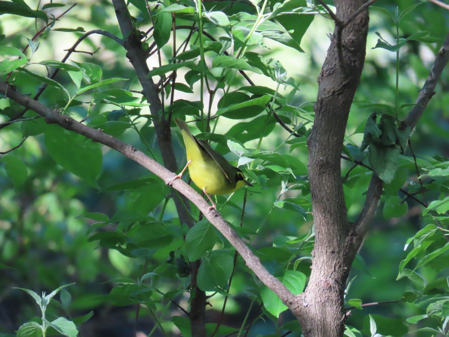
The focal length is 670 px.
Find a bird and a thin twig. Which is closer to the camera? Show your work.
Bird: at (208, 166), depth ≈ 85.8 cm
Thin twig: at (417, 172), depth ≈ 72.9 cm
Comparison: 72.9 < 85.8
Answer: thin twig
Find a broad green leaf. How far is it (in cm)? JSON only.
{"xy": [74, 152], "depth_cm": 79.4}
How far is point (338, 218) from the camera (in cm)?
65.0
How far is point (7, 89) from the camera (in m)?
0.691
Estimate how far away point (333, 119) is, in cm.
63.3
